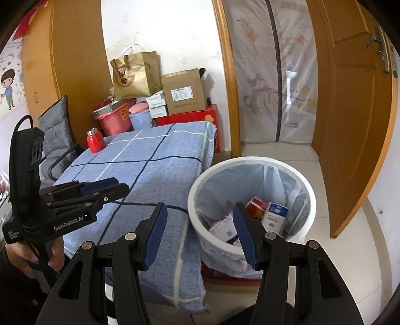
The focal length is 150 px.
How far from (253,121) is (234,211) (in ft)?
4.475

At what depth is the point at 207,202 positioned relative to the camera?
328 mm

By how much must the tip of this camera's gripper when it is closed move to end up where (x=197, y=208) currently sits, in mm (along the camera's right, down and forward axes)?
(-4, 38, 146)

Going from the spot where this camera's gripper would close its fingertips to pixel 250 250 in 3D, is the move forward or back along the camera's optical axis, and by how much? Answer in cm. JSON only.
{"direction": "back", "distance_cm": 5.7}

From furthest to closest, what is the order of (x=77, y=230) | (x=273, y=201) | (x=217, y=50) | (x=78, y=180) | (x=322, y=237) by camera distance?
(x=217, y=50)
(x=322, y=237)
(x=78, y=180)
(x=273, y=201)
(x=77, y=230)

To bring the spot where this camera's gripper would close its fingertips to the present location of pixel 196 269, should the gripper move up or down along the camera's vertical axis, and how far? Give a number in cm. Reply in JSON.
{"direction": "down", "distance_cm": 12.2}

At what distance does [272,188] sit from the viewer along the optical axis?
34.1 centimetres

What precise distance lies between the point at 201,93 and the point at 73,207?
0.893 m

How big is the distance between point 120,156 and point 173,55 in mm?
836

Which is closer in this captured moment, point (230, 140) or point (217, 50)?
point (217, 50)

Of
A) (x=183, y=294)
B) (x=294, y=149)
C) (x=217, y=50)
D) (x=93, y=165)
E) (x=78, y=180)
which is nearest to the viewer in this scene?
(x=183, y=294)

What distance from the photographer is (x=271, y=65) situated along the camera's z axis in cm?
95.1

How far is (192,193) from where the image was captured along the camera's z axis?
291 mm

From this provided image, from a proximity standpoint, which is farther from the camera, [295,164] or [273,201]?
[295,164]

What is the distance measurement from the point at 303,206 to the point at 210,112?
0.797 metres

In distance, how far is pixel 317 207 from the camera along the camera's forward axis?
713 millimetres

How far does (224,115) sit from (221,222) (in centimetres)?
94.8

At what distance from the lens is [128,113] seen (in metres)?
1.029

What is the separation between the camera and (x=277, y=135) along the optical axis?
132.6 centimetres

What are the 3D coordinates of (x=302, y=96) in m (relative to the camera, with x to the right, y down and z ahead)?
(0.912, -0.634, 1.018)

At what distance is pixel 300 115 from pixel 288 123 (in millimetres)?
152

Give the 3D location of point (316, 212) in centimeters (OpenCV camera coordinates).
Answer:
(70.1, 26.2, 69.2)

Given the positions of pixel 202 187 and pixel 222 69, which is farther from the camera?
pixel 222 69

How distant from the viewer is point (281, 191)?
325mm

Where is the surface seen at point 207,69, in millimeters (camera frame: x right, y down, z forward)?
(63, -659, 878)

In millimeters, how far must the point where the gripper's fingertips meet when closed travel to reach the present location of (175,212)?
143

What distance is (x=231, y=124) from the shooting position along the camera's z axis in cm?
107.7
